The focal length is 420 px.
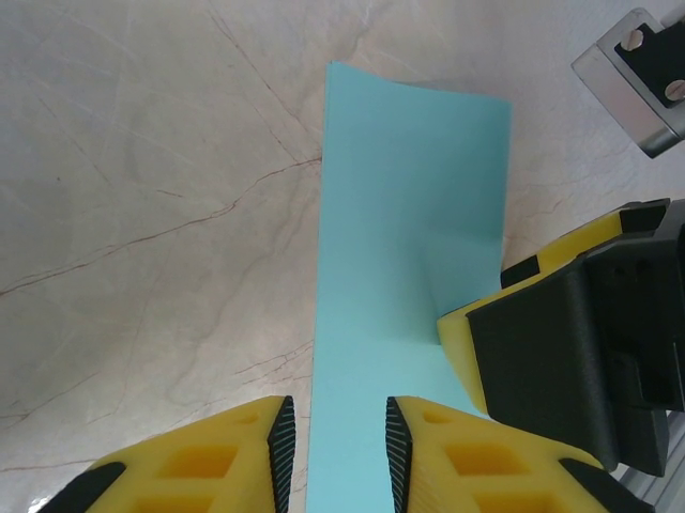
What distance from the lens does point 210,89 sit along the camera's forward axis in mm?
118

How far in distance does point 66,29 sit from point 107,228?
0.153 feet

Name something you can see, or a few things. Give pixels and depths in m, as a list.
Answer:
- sheet (412,236): 0.174 m

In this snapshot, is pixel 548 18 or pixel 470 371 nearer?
pixel 470 371

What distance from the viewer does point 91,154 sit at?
0.332 feet

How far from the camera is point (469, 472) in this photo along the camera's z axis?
7.0 centimetres

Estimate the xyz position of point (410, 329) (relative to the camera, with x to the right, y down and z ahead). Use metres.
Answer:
(0.031, 0.030, 0.177)

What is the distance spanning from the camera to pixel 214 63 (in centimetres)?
11.8

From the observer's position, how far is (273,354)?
0.137 m

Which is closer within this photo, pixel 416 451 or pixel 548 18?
pixel 416 451

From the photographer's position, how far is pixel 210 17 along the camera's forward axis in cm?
11.7

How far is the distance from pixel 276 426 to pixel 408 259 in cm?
11.1

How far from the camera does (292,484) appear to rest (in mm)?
145

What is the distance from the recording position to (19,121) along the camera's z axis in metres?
0.092

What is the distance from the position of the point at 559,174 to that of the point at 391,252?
0.149 m

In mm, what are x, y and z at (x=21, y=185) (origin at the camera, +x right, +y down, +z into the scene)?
(-71, -16, 93)

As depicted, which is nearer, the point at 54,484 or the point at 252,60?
the point at 54,484

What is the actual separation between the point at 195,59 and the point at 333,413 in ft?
0.408
